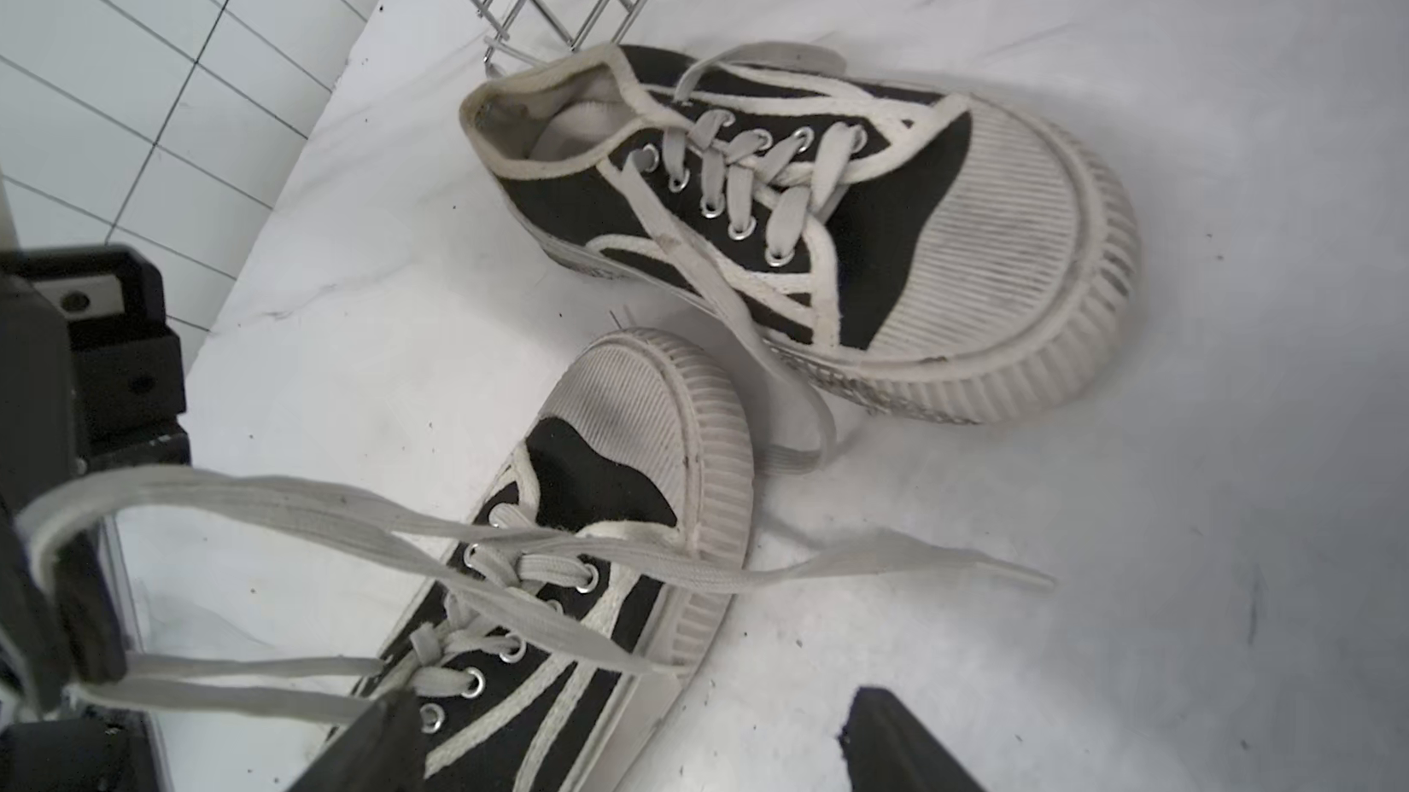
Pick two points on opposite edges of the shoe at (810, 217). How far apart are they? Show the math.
Physical span ≈ 23.2 cm
Endpoints: (460, 111), (1124, 313)
Apparent span = √((1124 - 460)² + (313 - 111)²) = 694 px
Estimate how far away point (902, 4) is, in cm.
23.4
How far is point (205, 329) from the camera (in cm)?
61.7
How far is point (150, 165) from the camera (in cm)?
54.1
